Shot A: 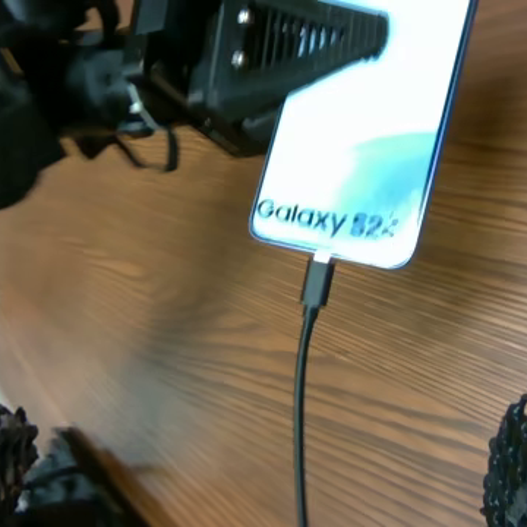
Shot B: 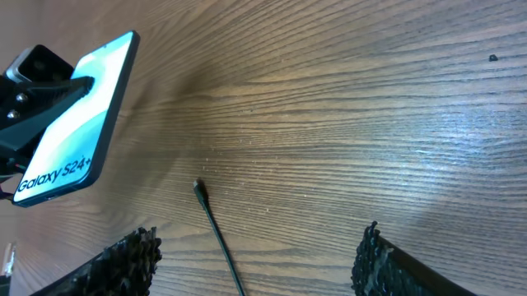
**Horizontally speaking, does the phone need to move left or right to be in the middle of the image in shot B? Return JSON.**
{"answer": "right"}

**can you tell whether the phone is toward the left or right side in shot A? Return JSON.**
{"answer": "right"}

